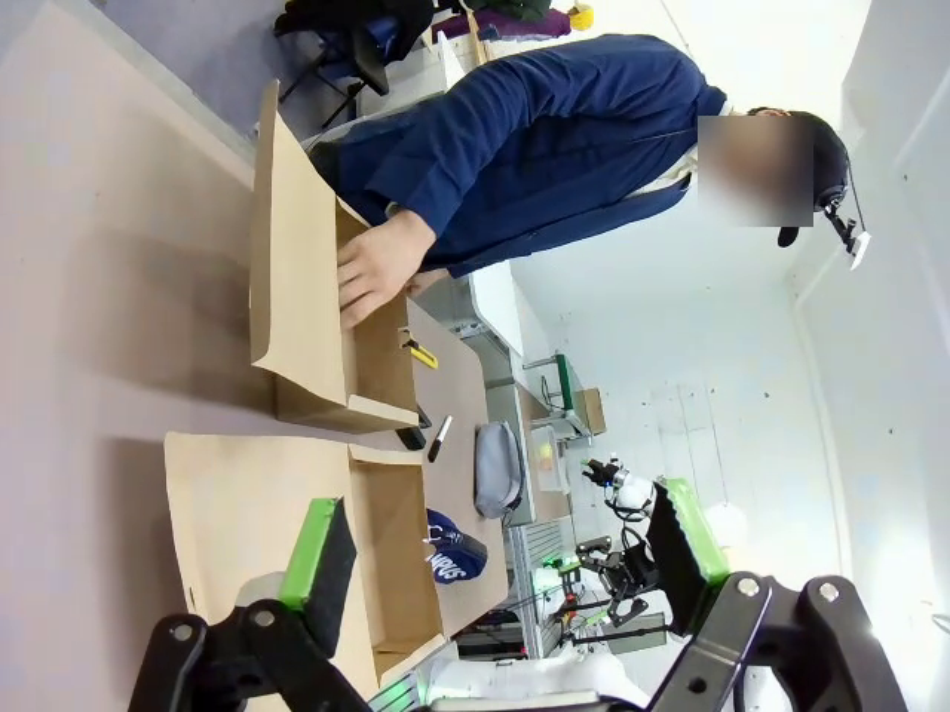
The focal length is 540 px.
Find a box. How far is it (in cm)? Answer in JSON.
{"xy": [342, 378], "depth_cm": 51.1}
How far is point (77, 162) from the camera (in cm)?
31.5
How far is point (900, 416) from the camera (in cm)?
240.9
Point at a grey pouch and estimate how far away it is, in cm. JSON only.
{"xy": [499, 473], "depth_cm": 113.7}
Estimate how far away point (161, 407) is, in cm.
37.9
